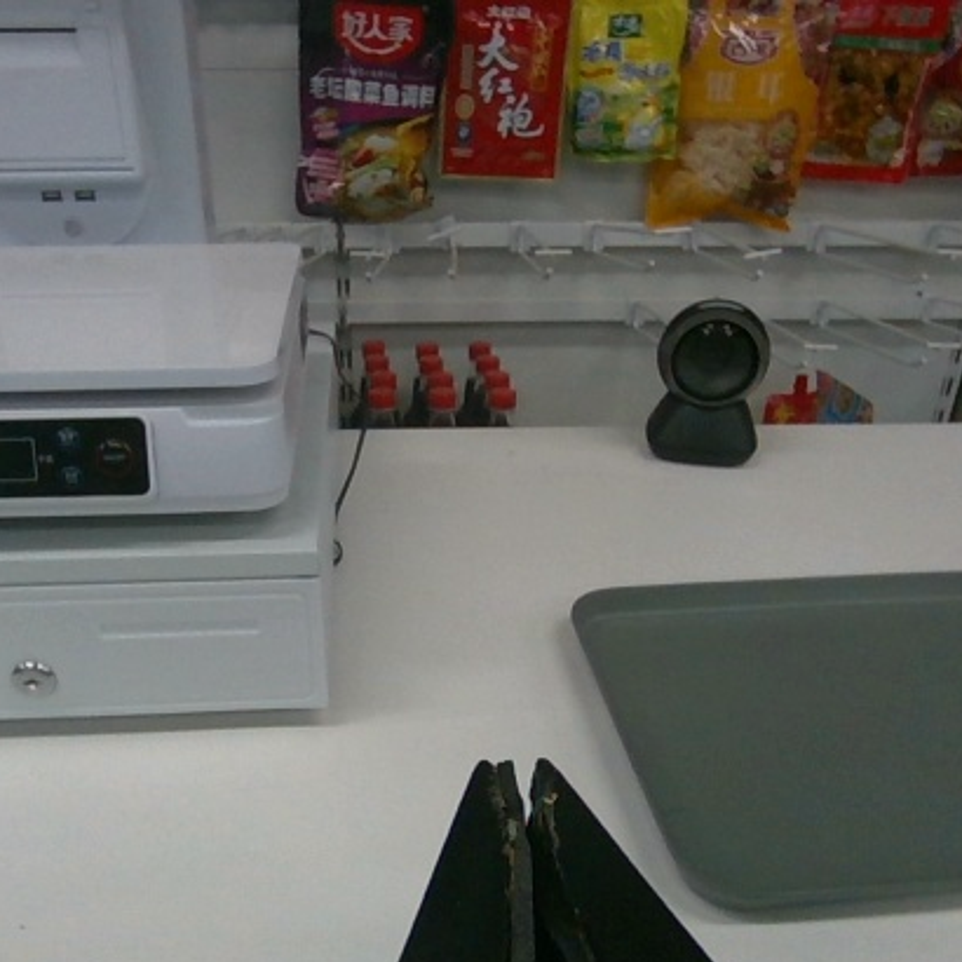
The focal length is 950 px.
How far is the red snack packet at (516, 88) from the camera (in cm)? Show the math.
True size ≈ 13.6 cm
Edges: (447, 84), (565, 91)
Apparent size = sqrt((565 - 447)^2 + (91 - 84)^2) = 118 px
Distance from the camera = focal length * true size / apparent size = 950 * 13.6 / 118 = 109.5 cm
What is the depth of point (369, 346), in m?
1.238
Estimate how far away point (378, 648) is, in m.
0.565
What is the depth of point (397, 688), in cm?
53.2
